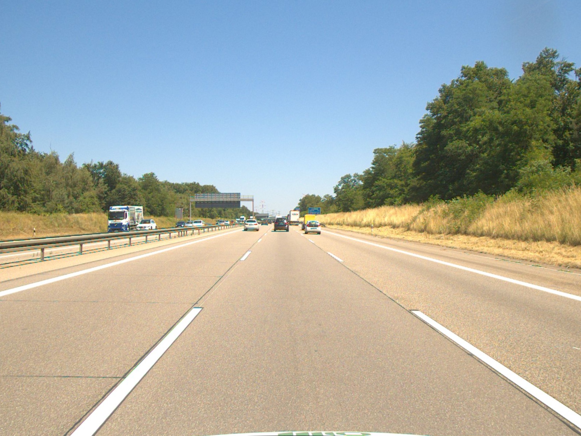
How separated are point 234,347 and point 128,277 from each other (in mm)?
8608

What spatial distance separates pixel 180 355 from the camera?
6.54m

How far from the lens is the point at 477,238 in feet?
113

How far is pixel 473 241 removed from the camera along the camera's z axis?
3458cm

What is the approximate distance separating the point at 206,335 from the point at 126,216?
243 ft

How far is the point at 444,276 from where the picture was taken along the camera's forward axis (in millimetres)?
16285

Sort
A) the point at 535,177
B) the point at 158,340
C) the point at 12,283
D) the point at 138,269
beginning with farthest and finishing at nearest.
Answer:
1. the point at 535,177
2. the point at 138,269
3. the point at 12,283
4. the point at 158,340

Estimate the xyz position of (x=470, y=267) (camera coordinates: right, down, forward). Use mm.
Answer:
(6062, 1606, 19790)

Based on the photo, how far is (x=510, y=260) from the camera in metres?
23.8

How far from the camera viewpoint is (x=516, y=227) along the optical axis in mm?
30888

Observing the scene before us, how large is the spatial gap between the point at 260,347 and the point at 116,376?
6.26 ft

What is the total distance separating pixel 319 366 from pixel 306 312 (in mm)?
3531

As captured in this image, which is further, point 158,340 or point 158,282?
point 158,282

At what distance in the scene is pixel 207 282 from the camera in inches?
556

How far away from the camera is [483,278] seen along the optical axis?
51.6 feet

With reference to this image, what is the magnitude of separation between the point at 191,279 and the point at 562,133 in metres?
67.4

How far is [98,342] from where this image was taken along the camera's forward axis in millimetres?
7138

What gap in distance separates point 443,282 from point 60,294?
8883 millimetres

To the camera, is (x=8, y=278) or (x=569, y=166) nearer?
(x=8, y=278)

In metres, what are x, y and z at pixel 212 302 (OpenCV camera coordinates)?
(-1.41, 1.47, 10.72)

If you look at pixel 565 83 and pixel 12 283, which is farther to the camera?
pixel 565 83

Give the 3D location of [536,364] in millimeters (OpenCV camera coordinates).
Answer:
(2635, 1498, 6285)

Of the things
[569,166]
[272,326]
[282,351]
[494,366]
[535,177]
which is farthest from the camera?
[569,166]
